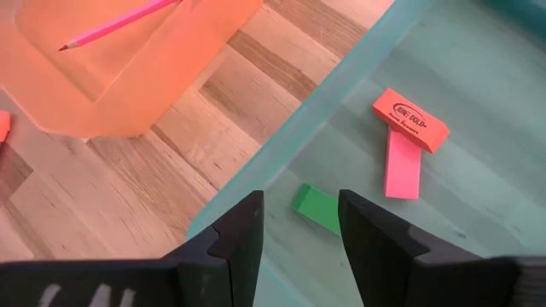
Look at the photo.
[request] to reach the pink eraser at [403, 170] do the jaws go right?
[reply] Yes.
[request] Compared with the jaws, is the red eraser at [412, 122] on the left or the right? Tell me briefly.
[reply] Easy: right.
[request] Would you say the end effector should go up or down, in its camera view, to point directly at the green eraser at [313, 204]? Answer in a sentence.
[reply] Shift down, then it points at the green eraser at [313, 204].
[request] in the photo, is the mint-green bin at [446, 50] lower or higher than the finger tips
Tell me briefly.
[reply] The mint-green bin at [446, 50] is higher in the photo.
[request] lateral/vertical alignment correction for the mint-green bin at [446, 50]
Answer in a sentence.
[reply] I'd say 4 inches to the right and 2 inches up.
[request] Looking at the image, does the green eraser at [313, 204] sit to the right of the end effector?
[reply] Yes.
